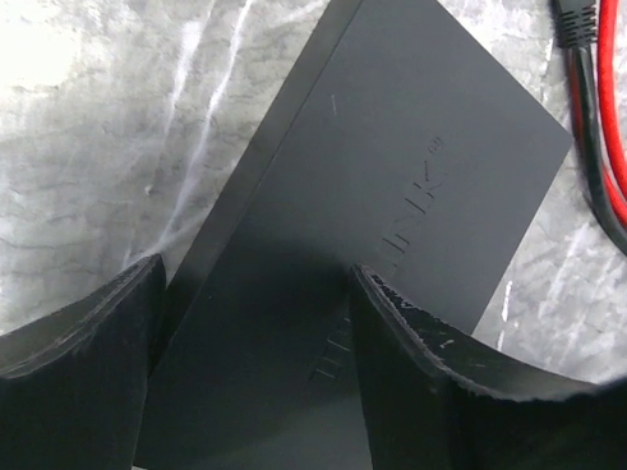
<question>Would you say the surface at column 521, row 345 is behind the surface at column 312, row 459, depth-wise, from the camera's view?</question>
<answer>yes</answer>
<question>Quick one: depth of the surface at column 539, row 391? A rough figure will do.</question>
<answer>6 cm</answer>
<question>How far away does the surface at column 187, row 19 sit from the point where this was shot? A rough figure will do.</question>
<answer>14 cm</answer>
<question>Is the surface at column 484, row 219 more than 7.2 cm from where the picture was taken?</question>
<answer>yes</answer>
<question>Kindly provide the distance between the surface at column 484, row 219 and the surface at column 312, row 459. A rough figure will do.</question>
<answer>10 cm</answer>
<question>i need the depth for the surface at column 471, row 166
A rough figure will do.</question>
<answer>17 cm</answer>
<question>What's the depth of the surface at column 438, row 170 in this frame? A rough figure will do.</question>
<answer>16 cm</answer>
